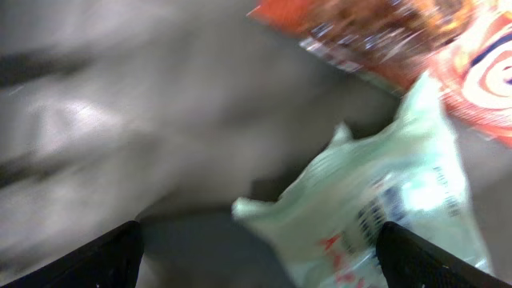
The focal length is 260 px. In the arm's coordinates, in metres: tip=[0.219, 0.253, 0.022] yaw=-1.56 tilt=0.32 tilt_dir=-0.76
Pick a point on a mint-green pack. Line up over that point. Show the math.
Mint-green pack: pixel (381, 178)
Going straight down, the gripper lands at: (254, 234)
Error right in the picture ≈ 0.040 m
Error up in the picture ≈ 0.025 m
Picture right, in the arm's axes = (cos(yaw), sin(yaw)) = (cos(-1.56), sin(-1.56)) = (0.011, -1.000)
Picture up, in the arm's axes = (-sin(yaw), cos(yaw)) = (1.000, 0.011)
Move = error right × picture right + error up × picture up = 0.040 × (0.011, -1.000) + 0.025 × (1.000, 0.011) = (0.025, -0.040) m
Target = tip + move = (0.219, 0.253) + (0.025, -0.040) = (0.244, 0.213) m
Distance to move = √(0.025² + (-0.040)²) = 0.047 m
Lined up already (within 0.02 m)? 0.047 ≥ 0.02, so no
